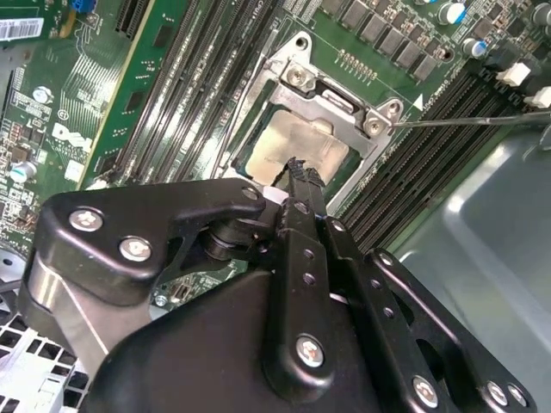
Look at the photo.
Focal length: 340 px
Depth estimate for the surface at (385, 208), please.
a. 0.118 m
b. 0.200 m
b
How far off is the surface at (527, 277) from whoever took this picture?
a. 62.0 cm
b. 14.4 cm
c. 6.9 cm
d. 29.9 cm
b
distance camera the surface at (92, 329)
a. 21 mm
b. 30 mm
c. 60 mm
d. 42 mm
c
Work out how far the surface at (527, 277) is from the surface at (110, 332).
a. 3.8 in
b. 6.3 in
b
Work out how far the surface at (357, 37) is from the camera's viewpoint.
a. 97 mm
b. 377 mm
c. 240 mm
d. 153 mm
d
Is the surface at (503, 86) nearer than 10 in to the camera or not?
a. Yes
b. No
a
